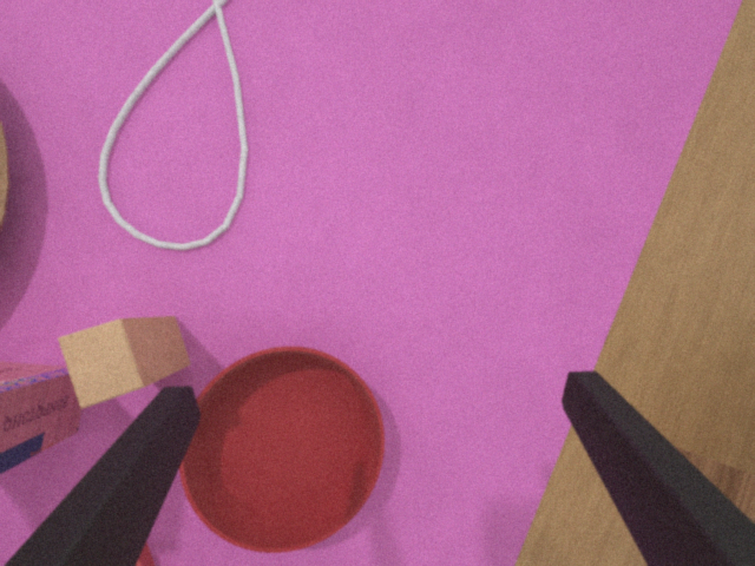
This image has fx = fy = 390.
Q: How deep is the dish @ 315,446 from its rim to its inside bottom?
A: around 0.03 metres
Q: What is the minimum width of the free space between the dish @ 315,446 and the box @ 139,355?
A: around 0.02 metres
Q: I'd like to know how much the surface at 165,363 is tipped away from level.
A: around 90 deg
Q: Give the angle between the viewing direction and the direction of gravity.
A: around 12 deg
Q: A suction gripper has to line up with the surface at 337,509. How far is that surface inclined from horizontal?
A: around 81 deg
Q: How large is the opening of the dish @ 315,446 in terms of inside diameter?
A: around 0.11 metres
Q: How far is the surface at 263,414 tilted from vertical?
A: around 90 deg
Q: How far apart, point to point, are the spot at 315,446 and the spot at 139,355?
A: around 0.12 metres
